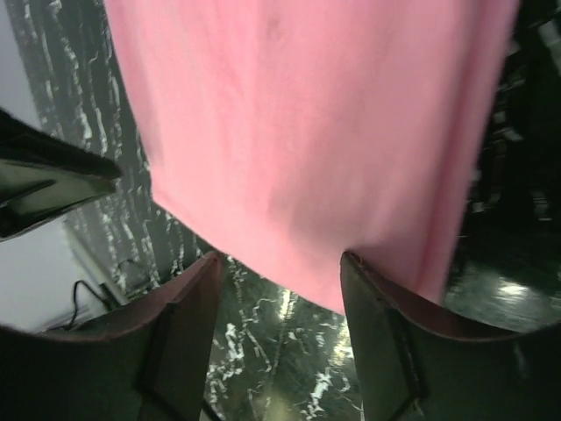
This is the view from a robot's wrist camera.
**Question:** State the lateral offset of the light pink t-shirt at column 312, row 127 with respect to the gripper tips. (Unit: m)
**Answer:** I'd say 0.013 meters right.

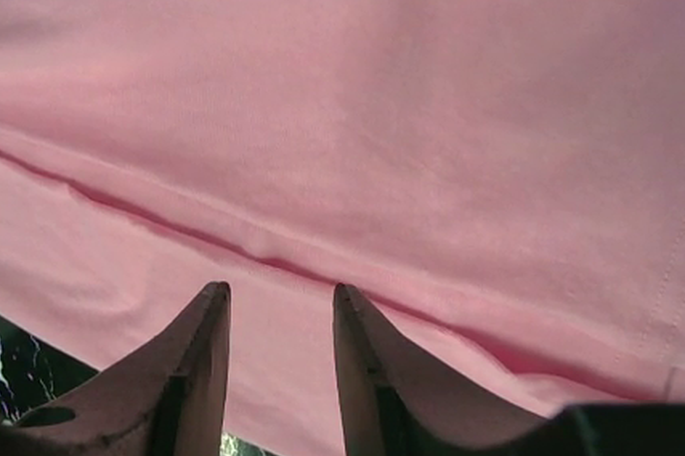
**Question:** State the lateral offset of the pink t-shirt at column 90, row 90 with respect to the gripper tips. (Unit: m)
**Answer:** I'd say 0.080 meters left.

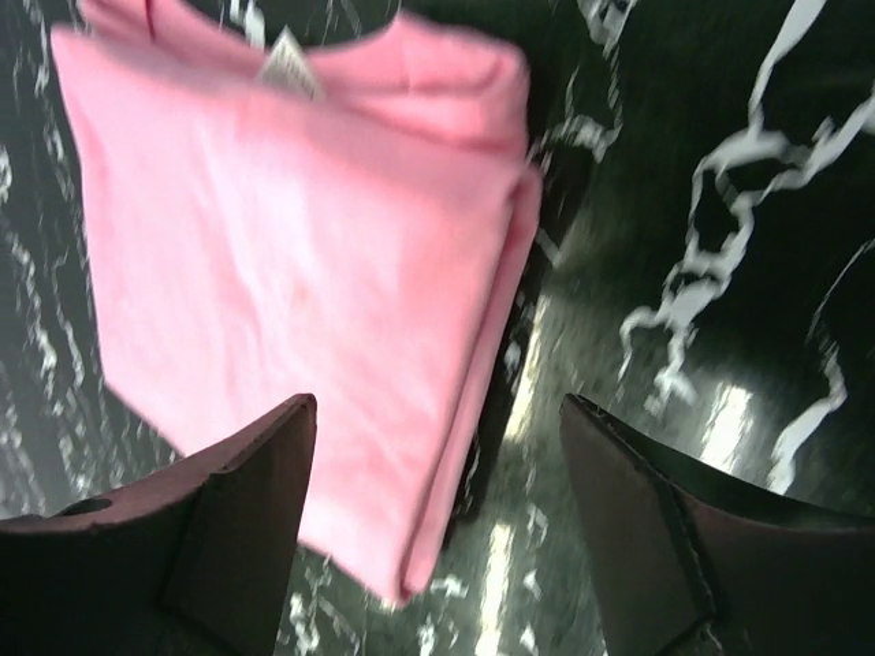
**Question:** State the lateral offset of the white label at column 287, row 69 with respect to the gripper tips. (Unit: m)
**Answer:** I'd say 0.059 meters left.

